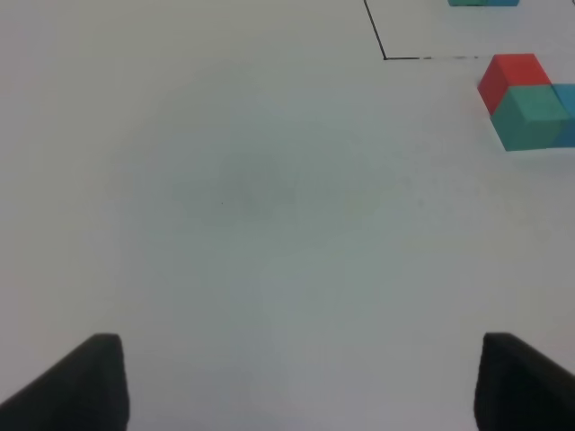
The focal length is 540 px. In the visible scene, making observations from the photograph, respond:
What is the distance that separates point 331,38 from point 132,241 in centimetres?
29.4

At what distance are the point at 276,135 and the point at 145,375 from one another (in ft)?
0.739

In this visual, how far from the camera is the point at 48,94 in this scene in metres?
0.465

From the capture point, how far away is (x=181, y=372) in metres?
0.342

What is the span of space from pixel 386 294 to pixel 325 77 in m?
0.227

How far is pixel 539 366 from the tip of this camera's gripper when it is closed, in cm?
4.8

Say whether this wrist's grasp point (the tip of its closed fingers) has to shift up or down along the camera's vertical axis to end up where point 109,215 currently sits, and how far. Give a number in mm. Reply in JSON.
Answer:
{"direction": "up", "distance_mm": 32}

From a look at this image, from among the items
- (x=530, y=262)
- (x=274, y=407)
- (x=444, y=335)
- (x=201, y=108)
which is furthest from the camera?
(x=201, y=108)

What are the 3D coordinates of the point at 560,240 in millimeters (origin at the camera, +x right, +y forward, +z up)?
(210, 433, -17)

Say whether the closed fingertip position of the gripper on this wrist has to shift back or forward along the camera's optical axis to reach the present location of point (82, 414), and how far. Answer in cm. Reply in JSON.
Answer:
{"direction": "back", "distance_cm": 2.5}

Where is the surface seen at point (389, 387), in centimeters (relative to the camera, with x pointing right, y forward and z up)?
(6.2, 34.9, -10.7)

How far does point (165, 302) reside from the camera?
36.8 centimetres

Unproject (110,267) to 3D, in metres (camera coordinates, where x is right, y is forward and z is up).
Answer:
(-0.126, 0.379, -0.033)

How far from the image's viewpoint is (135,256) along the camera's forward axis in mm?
386

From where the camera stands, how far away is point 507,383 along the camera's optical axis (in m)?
0.108

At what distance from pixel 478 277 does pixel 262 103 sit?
0.768 ft

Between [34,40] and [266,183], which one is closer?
[266,183]

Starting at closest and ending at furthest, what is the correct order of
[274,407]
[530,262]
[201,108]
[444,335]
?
[274,407] → [444,335] → [530,262] → [201,108]

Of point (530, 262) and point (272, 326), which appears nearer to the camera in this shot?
point (272, 326)

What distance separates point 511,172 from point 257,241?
0.230 meters

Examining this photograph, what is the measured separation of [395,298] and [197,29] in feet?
1.072

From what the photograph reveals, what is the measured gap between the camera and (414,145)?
0.475 m

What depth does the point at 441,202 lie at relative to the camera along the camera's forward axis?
44.2cm

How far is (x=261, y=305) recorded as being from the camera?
0.373 m

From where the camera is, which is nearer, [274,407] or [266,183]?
[274,407]

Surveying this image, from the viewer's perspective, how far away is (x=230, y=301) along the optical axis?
373mm

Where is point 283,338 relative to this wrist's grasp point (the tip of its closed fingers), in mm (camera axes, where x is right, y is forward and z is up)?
(-9, 238, -49)
